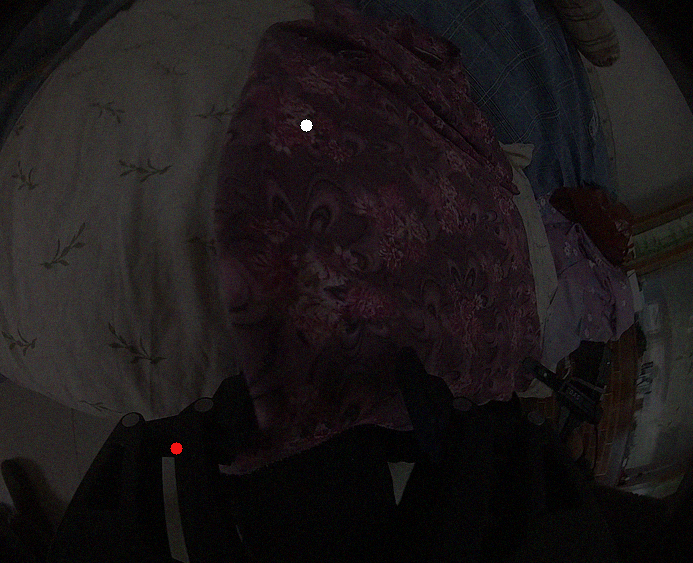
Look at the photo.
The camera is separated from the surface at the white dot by 5.4 inches.
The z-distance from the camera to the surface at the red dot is 2.0 inches.
